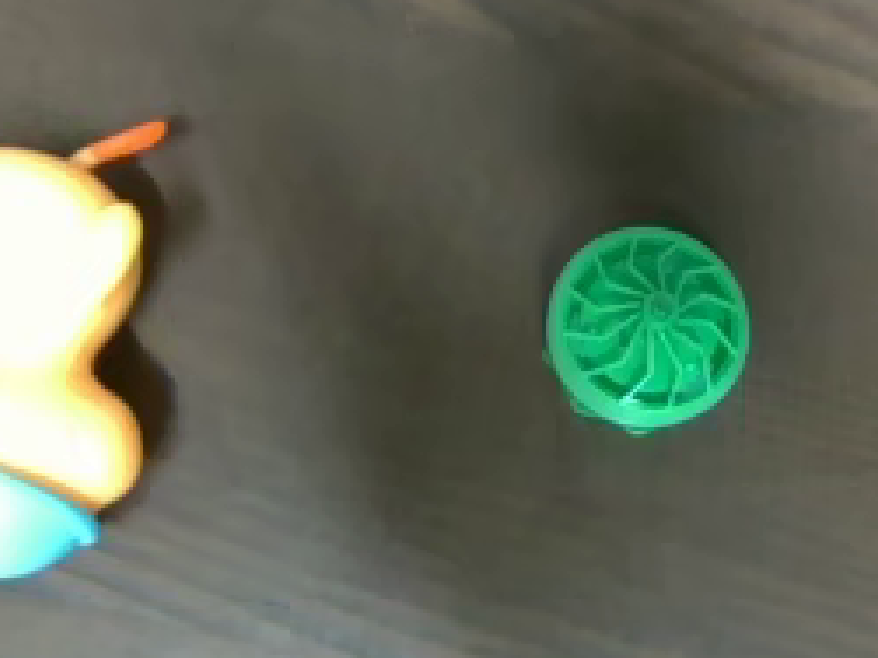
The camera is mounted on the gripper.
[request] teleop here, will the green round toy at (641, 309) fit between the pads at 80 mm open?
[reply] yes
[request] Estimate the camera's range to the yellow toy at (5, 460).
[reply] That's 25.1 cm.
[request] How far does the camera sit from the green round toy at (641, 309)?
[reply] Depth: 28.6 cm.
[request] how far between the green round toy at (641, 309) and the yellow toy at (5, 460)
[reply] Around 15.3 cm, point to point.
